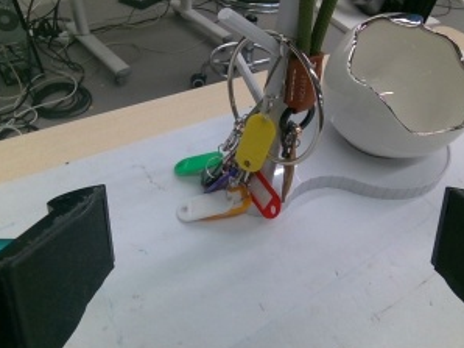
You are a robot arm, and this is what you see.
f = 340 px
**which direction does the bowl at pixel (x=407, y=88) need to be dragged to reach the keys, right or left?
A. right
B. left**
B

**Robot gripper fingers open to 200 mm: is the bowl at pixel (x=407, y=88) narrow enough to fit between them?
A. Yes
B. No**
A

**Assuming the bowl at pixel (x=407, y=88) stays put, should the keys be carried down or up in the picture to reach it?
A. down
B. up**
B

